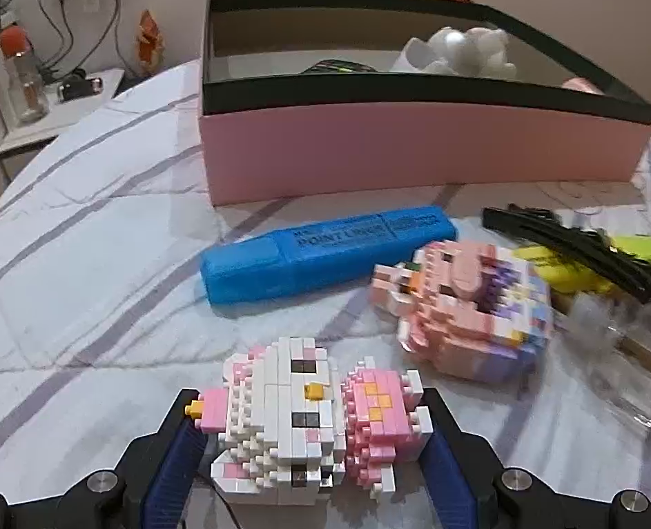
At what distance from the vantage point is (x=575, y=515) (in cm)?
6.4

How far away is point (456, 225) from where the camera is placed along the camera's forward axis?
7.47 inches

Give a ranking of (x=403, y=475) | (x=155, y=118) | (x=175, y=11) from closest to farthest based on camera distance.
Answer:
(x=403, y=475) → (x=155, y=118) → (x=175, y=11)

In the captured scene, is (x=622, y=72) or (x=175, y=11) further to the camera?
(x=622, y=72)

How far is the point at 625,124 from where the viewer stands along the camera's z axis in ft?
0.682

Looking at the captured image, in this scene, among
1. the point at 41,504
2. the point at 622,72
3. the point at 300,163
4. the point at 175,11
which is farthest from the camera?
the point at 622,72

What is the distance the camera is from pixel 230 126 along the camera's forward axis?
16.7 centimetres

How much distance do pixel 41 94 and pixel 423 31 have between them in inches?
38.53

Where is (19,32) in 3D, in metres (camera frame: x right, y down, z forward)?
(-0.704, -0.565, 0.696)

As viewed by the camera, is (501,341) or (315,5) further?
(315,5)

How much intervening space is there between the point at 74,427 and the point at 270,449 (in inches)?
2.73

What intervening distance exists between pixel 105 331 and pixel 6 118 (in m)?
1.083

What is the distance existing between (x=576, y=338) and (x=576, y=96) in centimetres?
13.7

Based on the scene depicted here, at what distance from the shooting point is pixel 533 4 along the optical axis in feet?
4.075

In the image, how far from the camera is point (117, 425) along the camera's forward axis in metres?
0.111

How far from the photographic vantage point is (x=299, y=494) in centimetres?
9.0

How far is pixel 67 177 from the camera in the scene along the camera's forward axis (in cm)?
20.3

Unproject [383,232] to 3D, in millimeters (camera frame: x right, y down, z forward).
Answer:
(22, -12, 164)

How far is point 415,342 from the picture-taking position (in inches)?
5.00

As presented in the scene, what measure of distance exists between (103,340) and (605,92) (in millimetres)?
346

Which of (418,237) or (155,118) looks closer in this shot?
(418,237)

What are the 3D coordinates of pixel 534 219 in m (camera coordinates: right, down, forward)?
(0.094, -0.021, 0.174)

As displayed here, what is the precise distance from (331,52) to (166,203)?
9.30 inches
